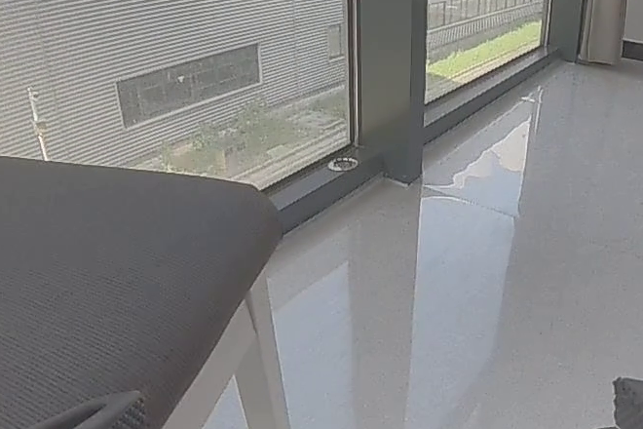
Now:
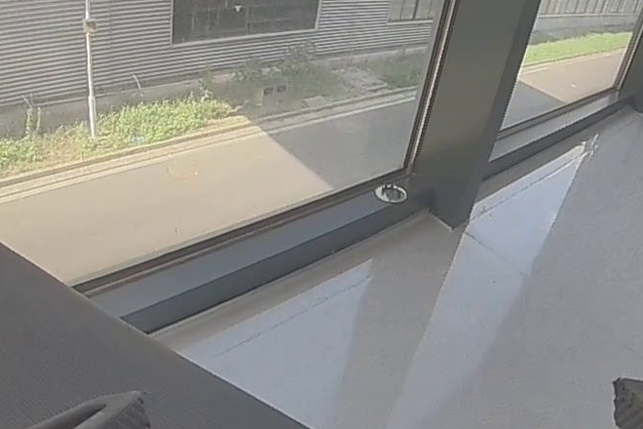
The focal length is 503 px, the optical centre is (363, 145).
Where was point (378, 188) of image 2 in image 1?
[330, 163]
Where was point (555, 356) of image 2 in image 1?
[530, 264]
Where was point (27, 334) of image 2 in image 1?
[32, 186]
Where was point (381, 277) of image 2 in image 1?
[357, 238]
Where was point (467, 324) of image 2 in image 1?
[440, 257]
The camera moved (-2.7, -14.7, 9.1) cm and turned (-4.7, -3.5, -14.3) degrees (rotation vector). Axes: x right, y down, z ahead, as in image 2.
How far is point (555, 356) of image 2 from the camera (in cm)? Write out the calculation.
Match in image 1: (530, 264)
Lens distortion: too large to triangulate
Depth ≈ 83.0 cm
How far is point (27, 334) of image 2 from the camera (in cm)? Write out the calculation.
Match in image 1: (32, 186)
Lens distortion: too large to triangulate
Depth ≈ 21.9 cm
